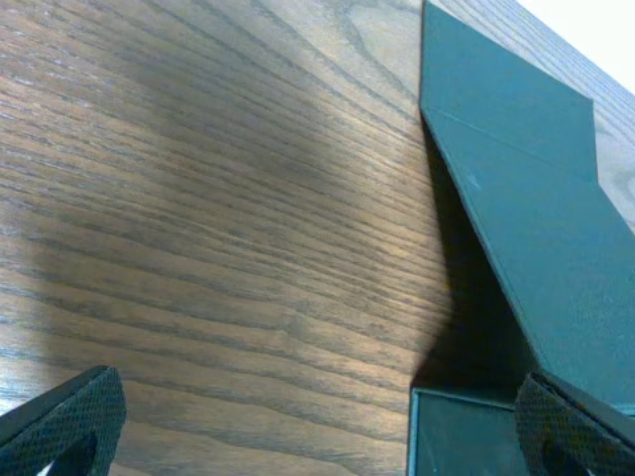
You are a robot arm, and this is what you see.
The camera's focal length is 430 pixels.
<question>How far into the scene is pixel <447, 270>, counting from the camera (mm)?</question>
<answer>Roughly 256 millimeters from the viewpoint.</answer>
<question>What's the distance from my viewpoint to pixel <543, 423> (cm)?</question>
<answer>I'd say 8.5 centimeters.</answer>
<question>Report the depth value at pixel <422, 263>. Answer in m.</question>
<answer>0.246 meters or so.</answer>
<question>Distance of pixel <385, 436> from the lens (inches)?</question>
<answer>Approximately 8.5 inches.</answer>
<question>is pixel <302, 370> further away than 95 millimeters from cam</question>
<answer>Yes</answer>
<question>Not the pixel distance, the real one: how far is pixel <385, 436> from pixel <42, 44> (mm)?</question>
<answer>Looks like 230 millimeters.</answer>
